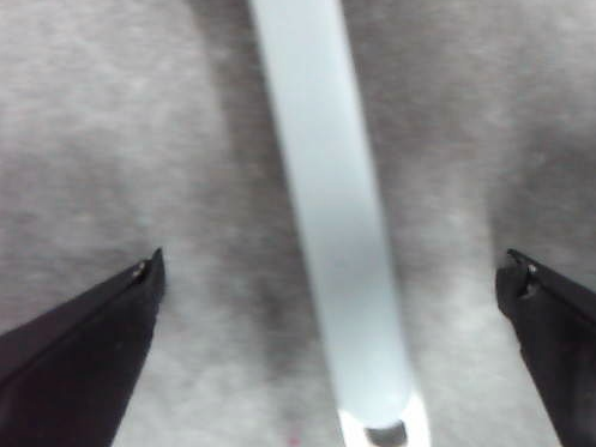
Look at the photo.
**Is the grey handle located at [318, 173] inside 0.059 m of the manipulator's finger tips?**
Yep.

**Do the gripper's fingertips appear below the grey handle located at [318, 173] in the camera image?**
Yep.

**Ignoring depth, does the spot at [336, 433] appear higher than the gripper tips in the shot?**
Nope.

